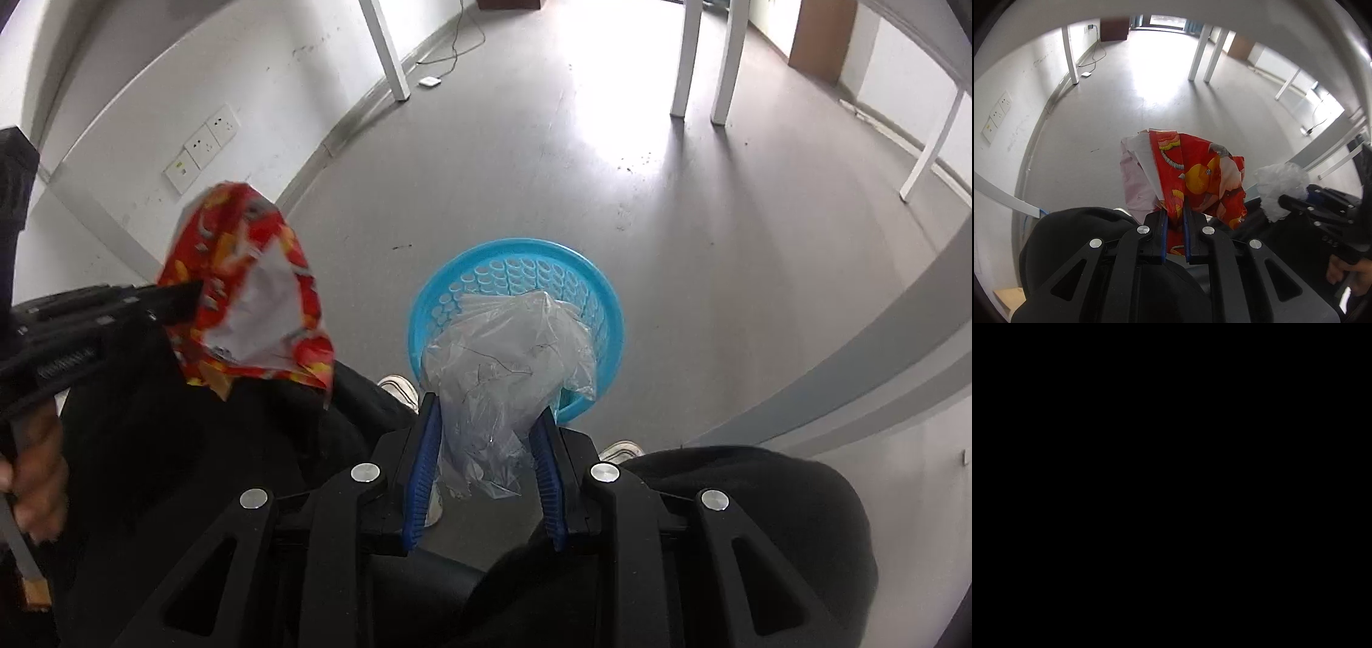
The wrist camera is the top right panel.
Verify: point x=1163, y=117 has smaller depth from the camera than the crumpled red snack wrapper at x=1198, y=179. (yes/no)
No.

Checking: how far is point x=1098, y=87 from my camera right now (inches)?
About 37.9 inches from the camera.

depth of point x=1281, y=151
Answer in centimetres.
I'd say 99.8 centimetres.

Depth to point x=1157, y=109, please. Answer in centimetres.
The camera is 93.6 centimetres from point x=1157, y=109.

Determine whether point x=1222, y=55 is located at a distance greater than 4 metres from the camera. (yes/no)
No.

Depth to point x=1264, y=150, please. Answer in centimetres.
95.4 centimetres or so.

